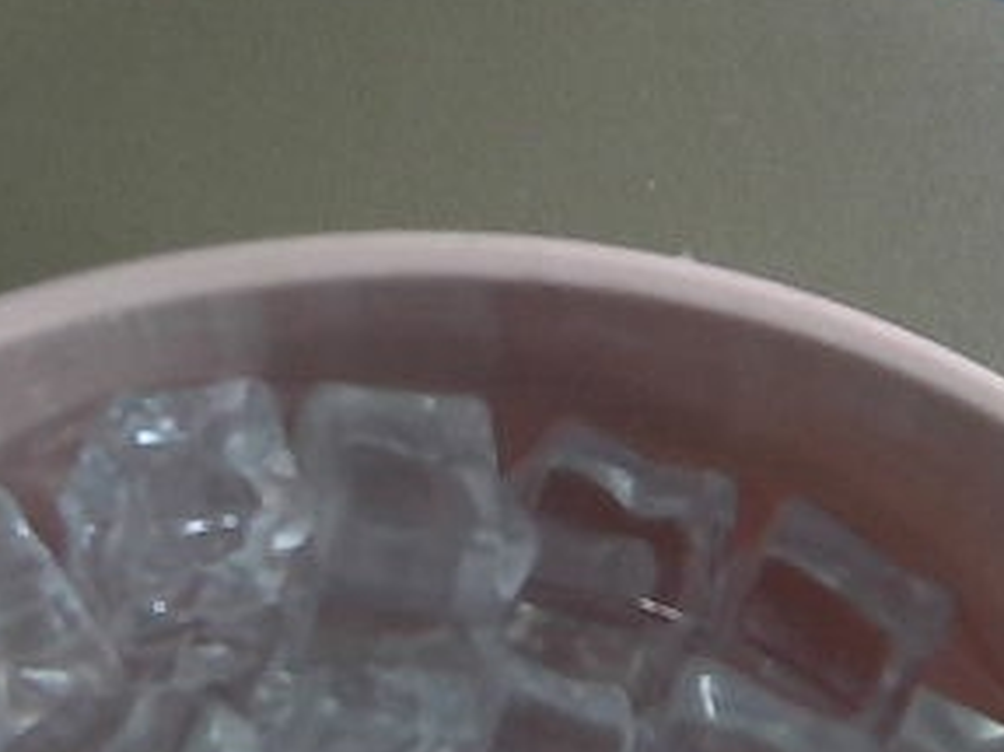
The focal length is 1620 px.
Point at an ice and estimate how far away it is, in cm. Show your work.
Pixel: (827, 620)
Edges: (732, 558), (915, 675)
Apparent size = sqrt((915 - 732)**2 + (675 - 558)**2) = 217 px
Actual size ~ 2.4 cm
Distance = focal length * actual size / apparent size = 1620 * 2.4 / 217 = 17.9 cm
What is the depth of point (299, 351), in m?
0.16
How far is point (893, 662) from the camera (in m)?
0.18
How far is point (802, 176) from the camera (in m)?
0.23
